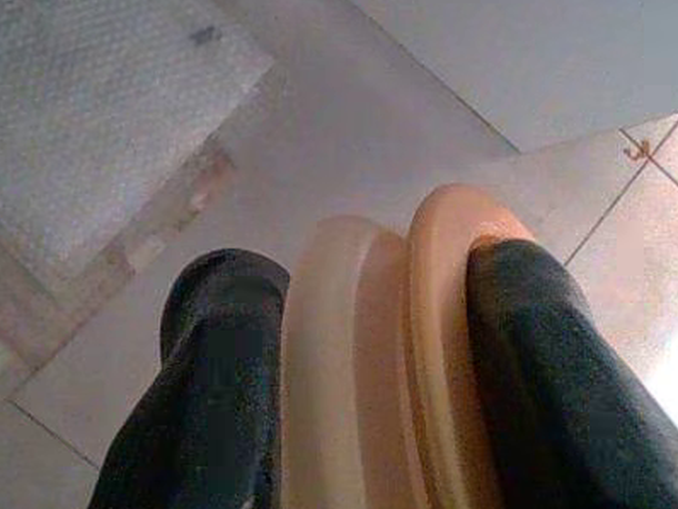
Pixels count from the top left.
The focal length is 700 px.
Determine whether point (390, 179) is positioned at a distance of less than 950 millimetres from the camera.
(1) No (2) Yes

(2) Yes

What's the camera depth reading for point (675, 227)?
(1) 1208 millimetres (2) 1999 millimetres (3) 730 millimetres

(3) 730 millimetres

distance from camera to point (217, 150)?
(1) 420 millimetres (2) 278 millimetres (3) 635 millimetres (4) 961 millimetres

(3) 635 millimetres

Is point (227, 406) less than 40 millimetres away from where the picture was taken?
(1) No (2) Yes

(1) No

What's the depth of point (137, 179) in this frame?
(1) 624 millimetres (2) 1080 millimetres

(1) 624 millimetres

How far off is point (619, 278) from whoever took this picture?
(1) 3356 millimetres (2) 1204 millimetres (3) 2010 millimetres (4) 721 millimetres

(4) 721 millimetres

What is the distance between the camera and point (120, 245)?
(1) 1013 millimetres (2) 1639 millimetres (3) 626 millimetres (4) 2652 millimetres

(3) 626 millimetres

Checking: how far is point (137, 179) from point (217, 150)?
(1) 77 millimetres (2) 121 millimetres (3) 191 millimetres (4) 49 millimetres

(1) 77 millimetres

